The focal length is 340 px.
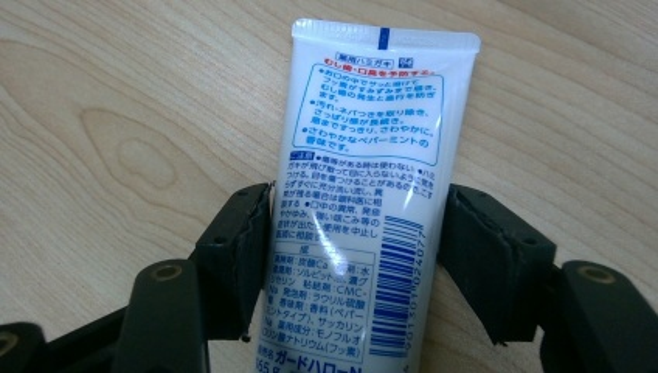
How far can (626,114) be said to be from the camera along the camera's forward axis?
0.11 meters

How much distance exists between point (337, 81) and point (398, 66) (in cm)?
2.0

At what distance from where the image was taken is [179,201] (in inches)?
4.57

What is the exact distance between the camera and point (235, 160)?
0.12 metres

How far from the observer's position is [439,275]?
0.11 m

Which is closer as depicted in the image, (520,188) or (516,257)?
(516,257)

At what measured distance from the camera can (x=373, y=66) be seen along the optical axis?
0.357 ft

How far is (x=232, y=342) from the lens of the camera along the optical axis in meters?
0.10

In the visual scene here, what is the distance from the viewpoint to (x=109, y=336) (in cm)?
6.3

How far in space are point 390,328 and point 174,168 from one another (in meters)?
0.09

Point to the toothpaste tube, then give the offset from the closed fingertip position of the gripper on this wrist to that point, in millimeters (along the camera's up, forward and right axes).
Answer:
(365, 193), offset (5, -22, 1)

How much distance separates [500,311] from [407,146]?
0.05 m

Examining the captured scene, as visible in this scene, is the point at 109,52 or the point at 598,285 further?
the point at 109,52

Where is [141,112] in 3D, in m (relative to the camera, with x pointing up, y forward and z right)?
(0.027, 0.121, -0.067)

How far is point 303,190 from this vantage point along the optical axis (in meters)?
0.09

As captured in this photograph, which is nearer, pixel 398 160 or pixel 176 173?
pixel 398 160

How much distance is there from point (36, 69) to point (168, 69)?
0.05 meters

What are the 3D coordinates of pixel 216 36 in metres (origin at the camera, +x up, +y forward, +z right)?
(0.055, 0.124, -0.041)
